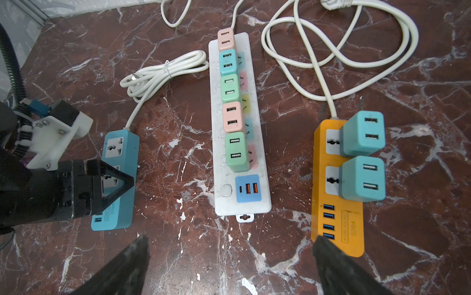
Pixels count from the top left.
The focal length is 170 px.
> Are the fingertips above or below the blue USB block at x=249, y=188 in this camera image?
Below
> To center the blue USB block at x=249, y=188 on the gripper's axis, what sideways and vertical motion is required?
0.03 m right; 0.06 m down
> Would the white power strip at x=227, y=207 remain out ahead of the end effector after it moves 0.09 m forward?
Yes
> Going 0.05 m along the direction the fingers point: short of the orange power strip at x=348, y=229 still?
Yes
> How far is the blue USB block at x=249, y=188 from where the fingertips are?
0.14 m
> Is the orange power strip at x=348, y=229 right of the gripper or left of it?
Right
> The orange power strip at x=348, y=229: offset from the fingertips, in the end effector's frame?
0.14 m right; 0.08 m down; 0.07 m forward
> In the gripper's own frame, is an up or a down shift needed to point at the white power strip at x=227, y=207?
Down
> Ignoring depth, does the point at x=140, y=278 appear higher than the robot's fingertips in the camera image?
No
